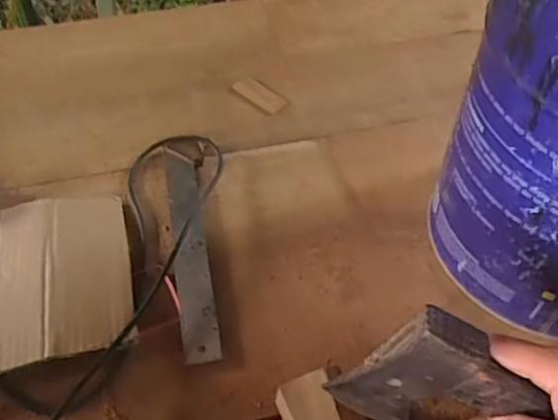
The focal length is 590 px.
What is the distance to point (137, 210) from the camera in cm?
68.4

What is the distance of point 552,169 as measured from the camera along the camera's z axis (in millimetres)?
450

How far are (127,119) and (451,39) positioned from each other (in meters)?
0.502

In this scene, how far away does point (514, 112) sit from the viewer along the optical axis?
455mm

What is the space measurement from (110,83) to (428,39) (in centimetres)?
47.7

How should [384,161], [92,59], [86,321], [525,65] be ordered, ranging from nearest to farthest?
[525,65] → [86,321] → [384,161] → [92,59]

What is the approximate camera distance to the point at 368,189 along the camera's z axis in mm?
718

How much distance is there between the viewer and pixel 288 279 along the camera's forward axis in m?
0.627

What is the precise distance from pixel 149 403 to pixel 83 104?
435mm

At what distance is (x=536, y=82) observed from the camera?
426 mm

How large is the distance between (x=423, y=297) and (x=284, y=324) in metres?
0.154

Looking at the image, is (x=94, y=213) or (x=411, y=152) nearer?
(x=94, y=213)

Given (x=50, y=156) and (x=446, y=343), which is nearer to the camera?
(x=446, y=343)

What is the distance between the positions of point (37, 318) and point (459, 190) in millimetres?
425

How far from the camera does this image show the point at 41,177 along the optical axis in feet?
2.391

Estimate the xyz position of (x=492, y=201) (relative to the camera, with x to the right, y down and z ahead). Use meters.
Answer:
(0.190, -0.007, 0.523)

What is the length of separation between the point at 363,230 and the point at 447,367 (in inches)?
13.04

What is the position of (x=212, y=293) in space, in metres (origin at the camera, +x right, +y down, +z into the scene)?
(-0.070, 0.087, 0.610)

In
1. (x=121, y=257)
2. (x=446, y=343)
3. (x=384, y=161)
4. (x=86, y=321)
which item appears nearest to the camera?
(x=446, y=343)

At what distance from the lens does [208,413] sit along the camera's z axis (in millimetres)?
543

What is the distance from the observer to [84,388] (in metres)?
0.541

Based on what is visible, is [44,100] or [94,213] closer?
[94,213]

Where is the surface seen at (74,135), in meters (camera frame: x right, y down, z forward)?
(-0.267, -0.098, 0.766)
